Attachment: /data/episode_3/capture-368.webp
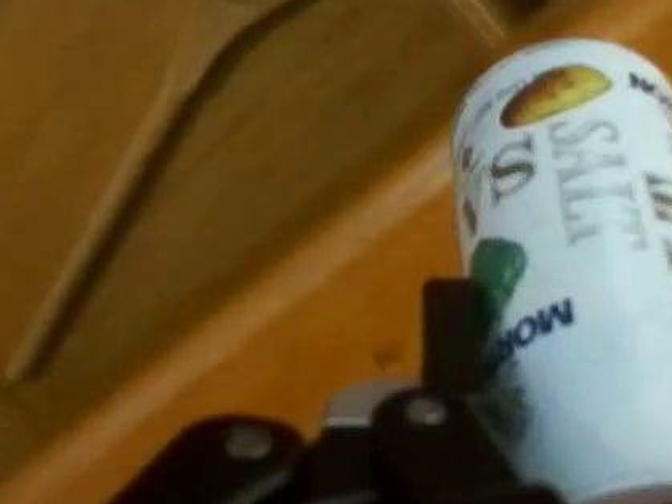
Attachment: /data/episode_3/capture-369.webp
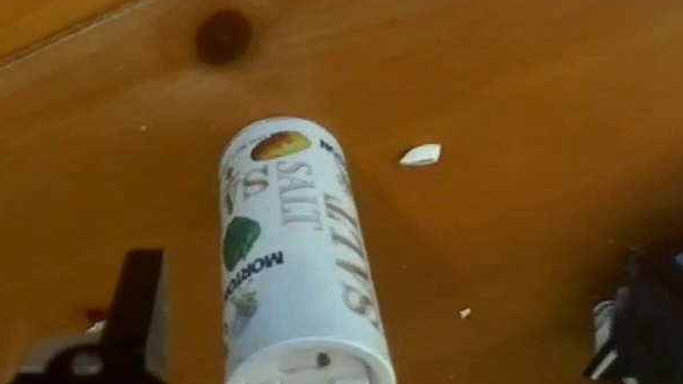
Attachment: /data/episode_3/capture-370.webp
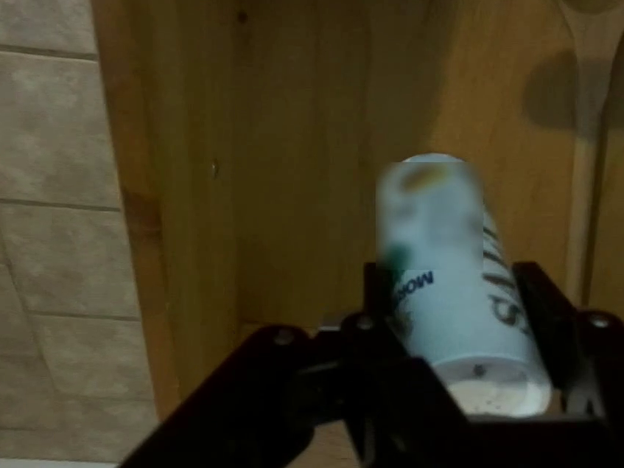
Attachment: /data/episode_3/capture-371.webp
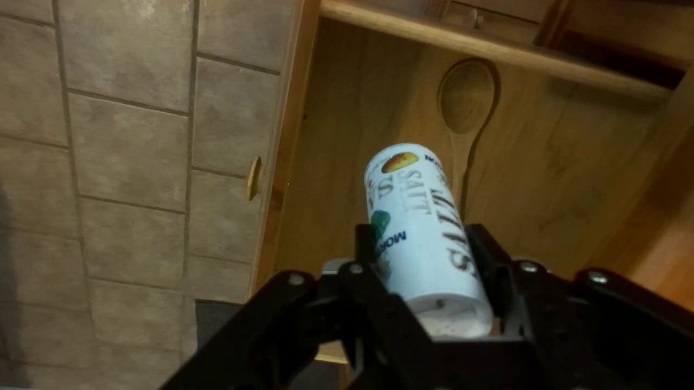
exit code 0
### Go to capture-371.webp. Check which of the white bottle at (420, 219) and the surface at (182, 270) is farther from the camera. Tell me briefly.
The surface at (182, 270) is more distant.

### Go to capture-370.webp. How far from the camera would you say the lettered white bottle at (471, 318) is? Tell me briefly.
It's about 14.1 cm away.

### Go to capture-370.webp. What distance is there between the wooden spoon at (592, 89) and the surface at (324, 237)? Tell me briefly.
It comes to 17.8 cm.

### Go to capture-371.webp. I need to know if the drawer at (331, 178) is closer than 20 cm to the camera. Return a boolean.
false

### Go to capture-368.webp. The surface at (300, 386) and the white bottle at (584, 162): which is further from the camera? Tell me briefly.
The farther one is the surface at (300, 386).

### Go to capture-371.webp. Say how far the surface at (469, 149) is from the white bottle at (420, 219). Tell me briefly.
Straight line: 29.9 cm.

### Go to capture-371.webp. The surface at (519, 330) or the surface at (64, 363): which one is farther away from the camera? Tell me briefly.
It would be the surface at (64, 363).

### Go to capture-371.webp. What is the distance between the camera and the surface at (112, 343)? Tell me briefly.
Maybe 143.2 cm.

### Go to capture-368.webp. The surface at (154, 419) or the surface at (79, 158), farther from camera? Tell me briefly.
It would be the surface at (79, 158).

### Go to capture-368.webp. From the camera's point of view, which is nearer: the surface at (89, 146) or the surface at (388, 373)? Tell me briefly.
The surface at (388, 373) sits closer.

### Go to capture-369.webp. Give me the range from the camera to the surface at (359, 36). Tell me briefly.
The depth is 24.4 cm.

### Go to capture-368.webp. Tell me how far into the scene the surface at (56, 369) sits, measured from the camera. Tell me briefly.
Maybe 62.2 cm.

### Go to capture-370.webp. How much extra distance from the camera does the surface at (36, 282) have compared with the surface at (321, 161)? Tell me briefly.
That's about 90.2 cm.

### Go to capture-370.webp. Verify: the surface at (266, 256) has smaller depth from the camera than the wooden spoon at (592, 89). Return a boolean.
false

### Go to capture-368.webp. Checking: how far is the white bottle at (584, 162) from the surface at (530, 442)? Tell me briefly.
I get 4.8 cm.

